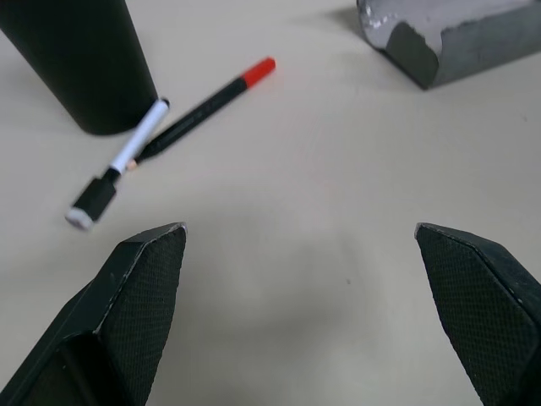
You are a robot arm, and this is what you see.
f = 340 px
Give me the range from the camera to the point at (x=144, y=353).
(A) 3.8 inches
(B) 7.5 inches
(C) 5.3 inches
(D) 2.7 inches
D
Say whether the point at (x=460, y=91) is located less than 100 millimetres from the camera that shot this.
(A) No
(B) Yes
A
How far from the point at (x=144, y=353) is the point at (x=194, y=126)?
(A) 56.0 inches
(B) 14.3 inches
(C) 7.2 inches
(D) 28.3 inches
C
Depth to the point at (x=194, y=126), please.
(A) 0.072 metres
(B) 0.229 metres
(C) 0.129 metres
B
